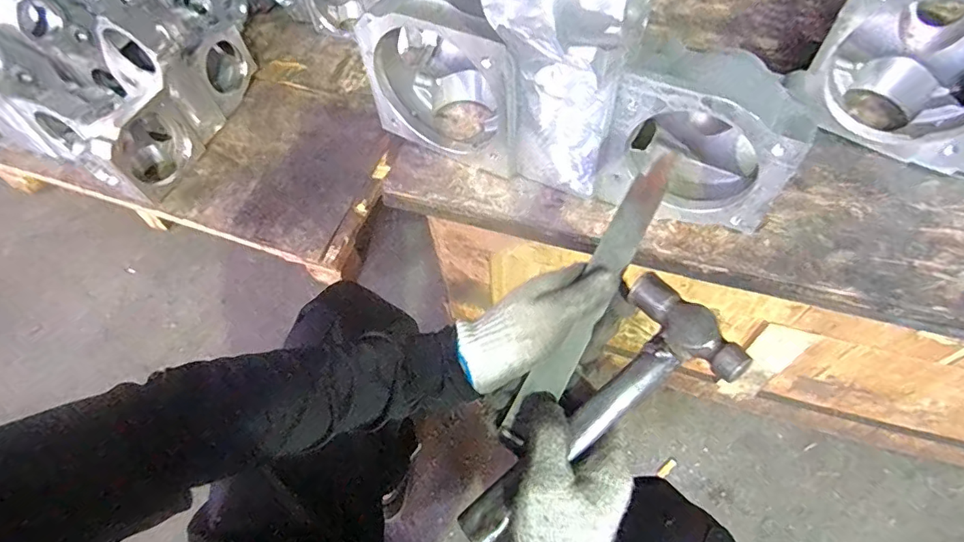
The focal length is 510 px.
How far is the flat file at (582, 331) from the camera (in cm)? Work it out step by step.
Edges: (657, 159), (505, 436)
Physical size ~ 24.6 cm
Size in the image = sqrt((657 - 505)**2 + (436 - 159)**2) = 316 px
Distance from the camera = focal length * physical size / size in the image = 510 * 24.6 / 316 = 39.7 cm
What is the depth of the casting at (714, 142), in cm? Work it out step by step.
Edges: (616, 100), (811, 147)
Physical size ~ 20.4 cm
Size in the image = sqrt((811 - 616)**2 + (147 - 100)**2) = 201 px
Distance from the camera = focal length * physical size / size in the image = 510 * 20.4 / 201 = 51.8 cm
